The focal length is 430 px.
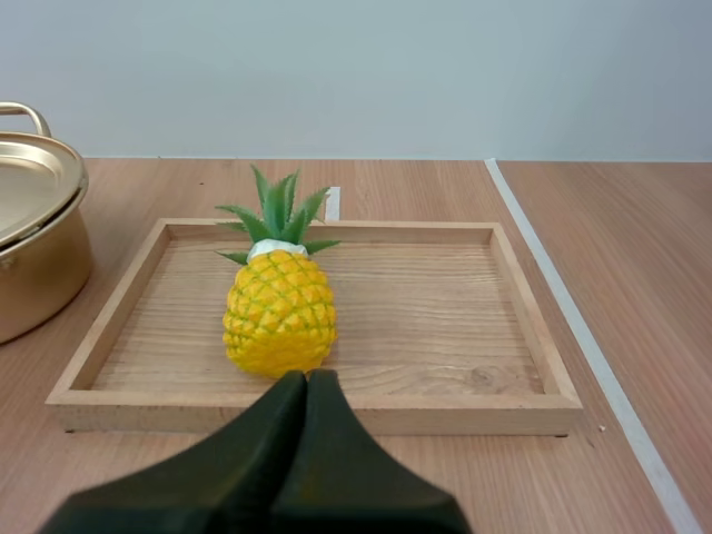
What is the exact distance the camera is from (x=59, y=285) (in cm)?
27.2

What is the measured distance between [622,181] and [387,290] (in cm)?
29.7

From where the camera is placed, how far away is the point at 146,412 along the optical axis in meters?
0.210

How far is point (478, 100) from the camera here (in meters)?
0.420

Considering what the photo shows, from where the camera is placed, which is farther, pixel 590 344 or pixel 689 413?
pixel 590 344

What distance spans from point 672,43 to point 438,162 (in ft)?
0.761

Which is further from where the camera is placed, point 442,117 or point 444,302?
point 442,117

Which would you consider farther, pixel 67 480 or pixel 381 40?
pixel 381 40

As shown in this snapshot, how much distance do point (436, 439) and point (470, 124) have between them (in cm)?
32.7

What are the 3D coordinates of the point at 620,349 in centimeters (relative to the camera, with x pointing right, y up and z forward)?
(16.2, -4.9, 26.5)

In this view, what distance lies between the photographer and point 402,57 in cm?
39.5

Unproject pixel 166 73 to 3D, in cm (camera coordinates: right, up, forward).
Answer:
(-18.0, 18.5, 40.0)

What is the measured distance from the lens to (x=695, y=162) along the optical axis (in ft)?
1.510

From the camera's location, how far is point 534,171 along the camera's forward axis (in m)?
0.438

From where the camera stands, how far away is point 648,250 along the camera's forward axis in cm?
34.2

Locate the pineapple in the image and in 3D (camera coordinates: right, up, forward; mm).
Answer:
(279, 317), at (-37, -22, 201)

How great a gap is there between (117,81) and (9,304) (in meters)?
0.255

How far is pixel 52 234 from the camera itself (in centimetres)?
24.8
